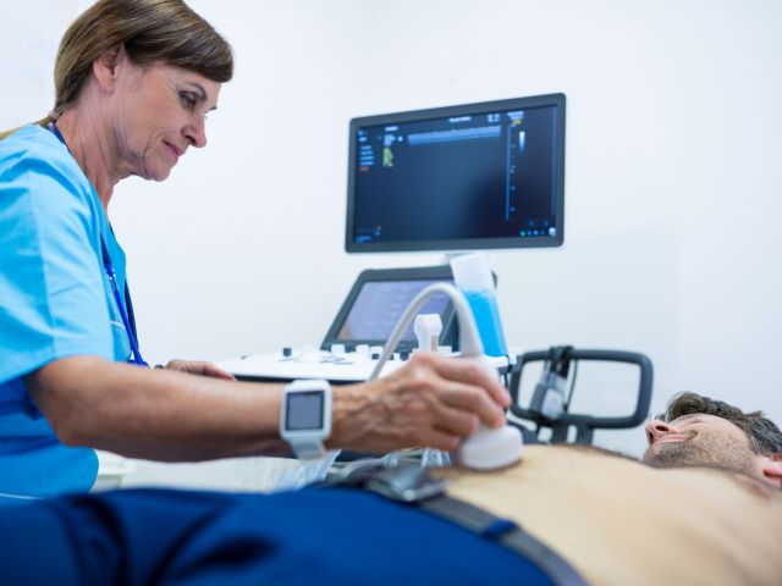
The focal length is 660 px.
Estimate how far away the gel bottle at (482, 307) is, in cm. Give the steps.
Opposite edges: (467, 253), (494, 357)
Physical size ≈ 23.5 cm
Size in the image = √((494 − 467)² + (357 − 253)²) = 107 px
Distance from the camera = focal length × physical size ÷ size in the image = 660 × 23.5 ÷ 107 = 145.0 cm
